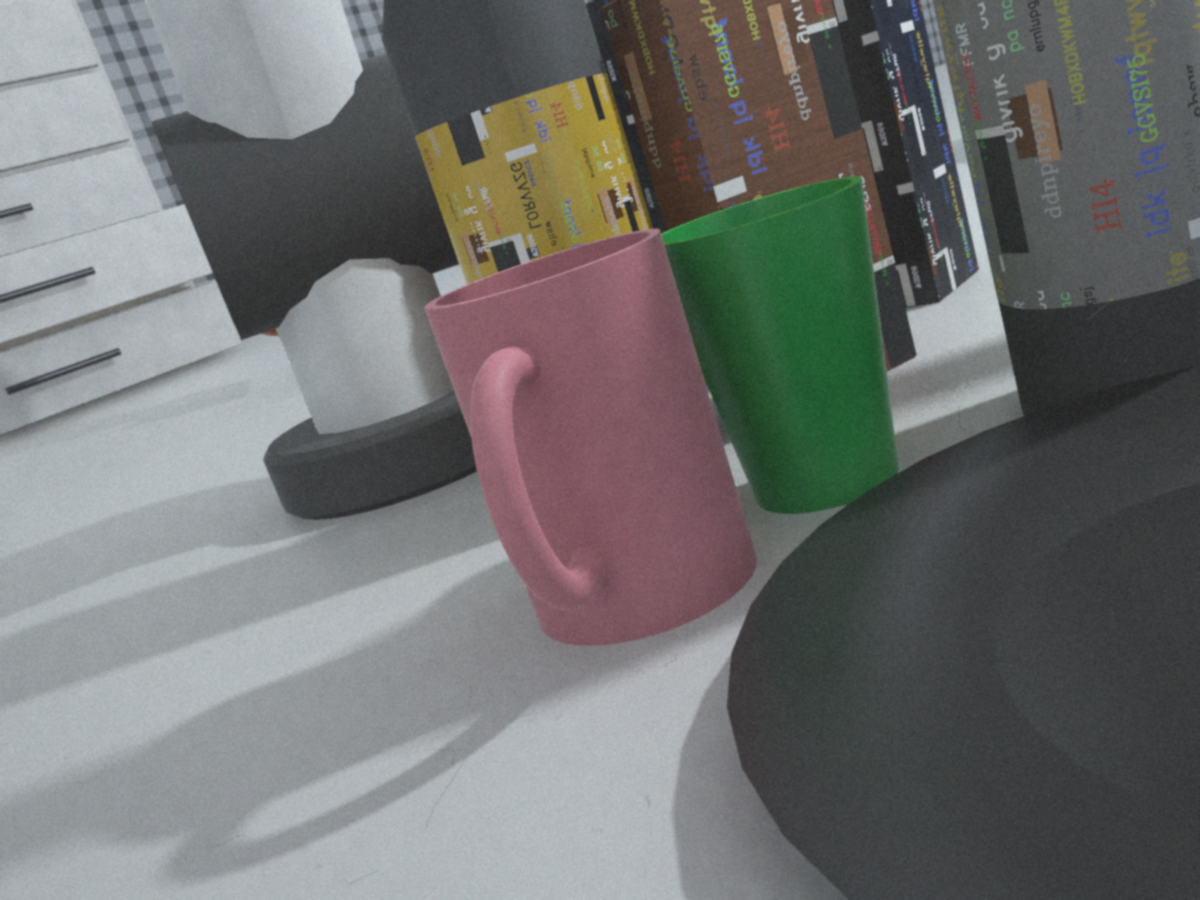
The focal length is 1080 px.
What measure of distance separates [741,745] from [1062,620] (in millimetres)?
80

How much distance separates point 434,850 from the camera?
0.755ft

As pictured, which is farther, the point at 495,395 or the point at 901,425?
the point at 901,425

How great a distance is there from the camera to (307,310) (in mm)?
515

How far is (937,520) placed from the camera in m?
0.279

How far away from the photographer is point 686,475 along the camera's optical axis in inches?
11.42

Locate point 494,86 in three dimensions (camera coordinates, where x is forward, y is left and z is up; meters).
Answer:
(0.373, 0.036, 0.125)

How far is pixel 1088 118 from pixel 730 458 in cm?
17.4

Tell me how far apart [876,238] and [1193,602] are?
261 millimetres

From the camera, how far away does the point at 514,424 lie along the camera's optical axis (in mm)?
283

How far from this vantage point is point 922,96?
551 millimetres

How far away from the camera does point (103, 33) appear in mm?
2345

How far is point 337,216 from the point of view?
1.619 ft

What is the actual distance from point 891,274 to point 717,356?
16.1 centimetres

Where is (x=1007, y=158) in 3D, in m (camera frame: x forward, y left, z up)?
(0.319, -0.120, 0.086)

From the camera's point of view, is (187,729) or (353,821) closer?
(353,821)

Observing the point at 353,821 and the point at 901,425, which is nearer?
the point at 353,821
